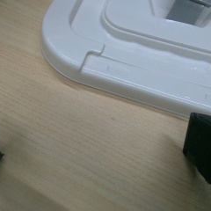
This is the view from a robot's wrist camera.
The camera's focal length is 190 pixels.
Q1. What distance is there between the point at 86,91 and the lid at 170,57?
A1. 5.6 cm.

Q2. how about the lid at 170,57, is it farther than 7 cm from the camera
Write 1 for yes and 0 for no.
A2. 1

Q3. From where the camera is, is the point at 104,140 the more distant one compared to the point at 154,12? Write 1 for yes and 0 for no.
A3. 0

